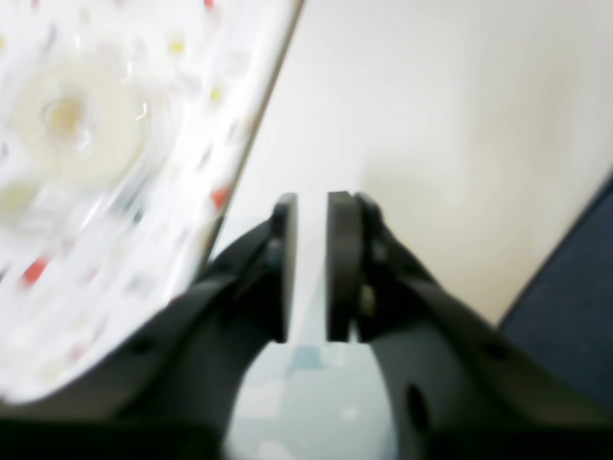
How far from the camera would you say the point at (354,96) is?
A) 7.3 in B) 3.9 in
A
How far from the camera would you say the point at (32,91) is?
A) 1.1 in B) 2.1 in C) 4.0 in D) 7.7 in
D
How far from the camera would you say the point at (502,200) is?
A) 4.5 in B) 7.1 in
B
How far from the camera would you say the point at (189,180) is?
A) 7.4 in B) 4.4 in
A
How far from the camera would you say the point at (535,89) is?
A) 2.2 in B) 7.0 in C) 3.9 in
B
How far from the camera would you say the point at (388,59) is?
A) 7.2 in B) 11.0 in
A
